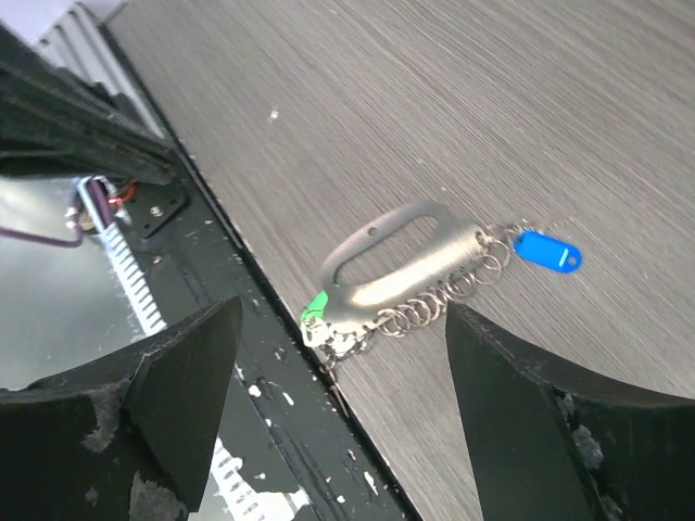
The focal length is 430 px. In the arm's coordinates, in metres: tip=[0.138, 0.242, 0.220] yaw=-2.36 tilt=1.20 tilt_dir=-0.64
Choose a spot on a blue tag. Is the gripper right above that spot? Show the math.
Blue tag: at (539, 249)
Spot straight below the gripper: (435, 354)
Offset right in the picture ~ 0.082 m
Offset up in the picture ~ 0.075 m
Picture right, in the arm's axes = (cos(yaw), sin(yaw)) = (cos(-2.36), sin(-2.36)) = (-0.710, -0.704)
Picture up, in the arm's axes = (-sin(yaw), cos(yaw)) = (0.704, -0.710)
Move = offset right * picture right + offset up * picture up = 0.082 * (-0.710, -0.704) + 0.075 * (0.704, -0.710) = (-0.005, -0.111) m
Goal = tip + move = (0.138, 0.242) + (-0.005, -0.111) = (0.133, 0.131) m
Distance to move = sqrt((-0.005)**2 + (-0.111)**2) = 0.111 m
Lined up (within 0.02 m)? 0.111 >= 0.02, so no
